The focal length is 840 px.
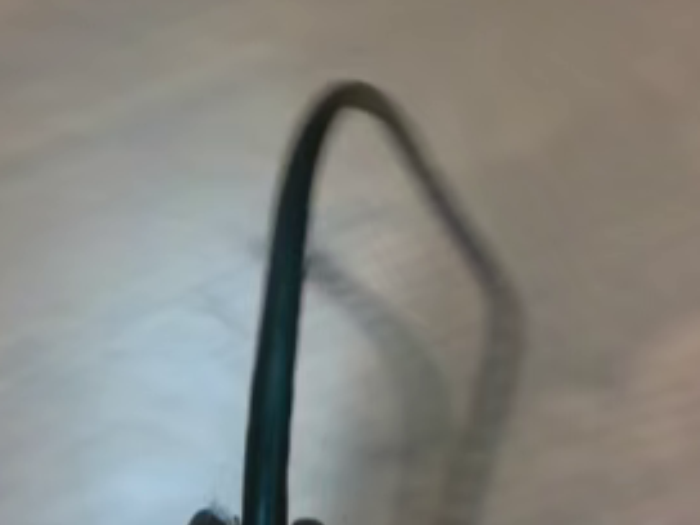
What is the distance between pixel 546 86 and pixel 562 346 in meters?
0.13

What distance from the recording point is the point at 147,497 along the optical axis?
1.294 feet

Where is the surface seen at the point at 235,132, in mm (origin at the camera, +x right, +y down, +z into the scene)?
(-60, -67, 428)

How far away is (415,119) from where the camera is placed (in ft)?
1.42

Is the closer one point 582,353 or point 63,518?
point 63,518

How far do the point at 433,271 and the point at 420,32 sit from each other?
12.8 cm

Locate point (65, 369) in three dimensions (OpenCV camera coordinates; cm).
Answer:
(-14.1, 5.3, 40.3)

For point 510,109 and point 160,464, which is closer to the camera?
point 160,464

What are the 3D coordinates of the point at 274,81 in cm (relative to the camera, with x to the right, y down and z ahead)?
(-4.1, -9.5, 43.4)

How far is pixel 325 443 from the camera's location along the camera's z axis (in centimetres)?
40.4

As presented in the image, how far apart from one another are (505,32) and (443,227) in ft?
0.36

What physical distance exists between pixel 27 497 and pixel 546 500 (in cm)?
24.8

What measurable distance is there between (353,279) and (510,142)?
0.11 metres

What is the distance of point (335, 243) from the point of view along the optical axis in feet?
1.38

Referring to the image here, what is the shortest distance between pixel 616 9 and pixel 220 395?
287mm

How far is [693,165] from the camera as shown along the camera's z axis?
0.44 m

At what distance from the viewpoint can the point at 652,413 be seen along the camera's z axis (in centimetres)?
41.4

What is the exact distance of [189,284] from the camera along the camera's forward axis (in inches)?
16.26

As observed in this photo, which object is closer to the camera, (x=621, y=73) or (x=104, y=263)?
(x=104, y=263)

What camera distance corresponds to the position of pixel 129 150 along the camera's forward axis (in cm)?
42.4

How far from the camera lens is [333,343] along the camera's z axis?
0.41 metres
